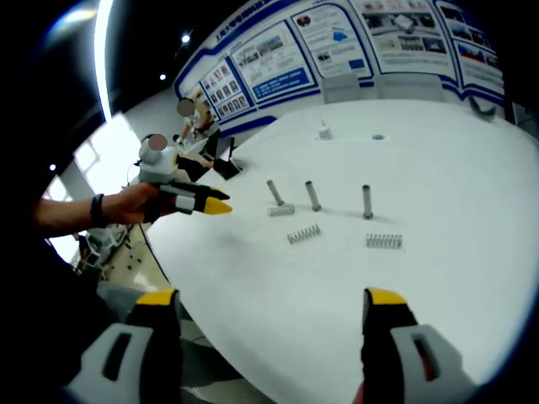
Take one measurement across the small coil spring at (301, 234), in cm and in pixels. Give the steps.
True span ~ 5.4 cm
Edges: (288, 240), (319, 228)
Span in the image = sqrt((319 - 288)**2 + (240 - 228)**2) = 33 px
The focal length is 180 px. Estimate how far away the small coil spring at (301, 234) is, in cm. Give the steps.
Distance from the camera = focal length * true span / span in the image = 180 * 5.4 / 33 = 29.5 cm
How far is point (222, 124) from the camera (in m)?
3.443
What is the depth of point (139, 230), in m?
2.976
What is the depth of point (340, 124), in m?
0.581
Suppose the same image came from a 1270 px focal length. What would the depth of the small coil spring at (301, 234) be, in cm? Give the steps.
Distance from the camera = focal length * true span / span in the image = 1270 * 5.4 / 33 = 207.8 cm
